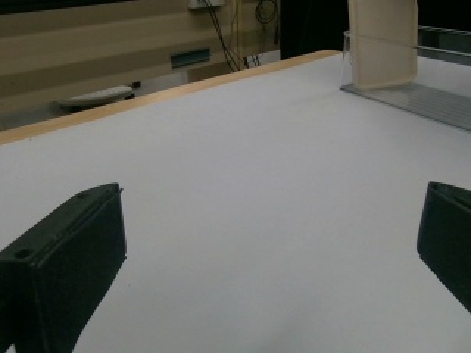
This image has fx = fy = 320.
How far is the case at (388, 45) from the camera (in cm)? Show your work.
True span ≈ 7.4 cm
Edges: (351, 45), (415, 45)
Apparent span = 415 − 351 = 64 px
Distance from the camera = focal length × true span ÷ apparent span = 320 × 7.4 ÷ 64 = 37.0 cm
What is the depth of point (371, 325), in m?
0.159
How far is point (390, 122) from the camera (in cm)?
34.8
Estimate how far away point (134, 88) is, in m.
2.085
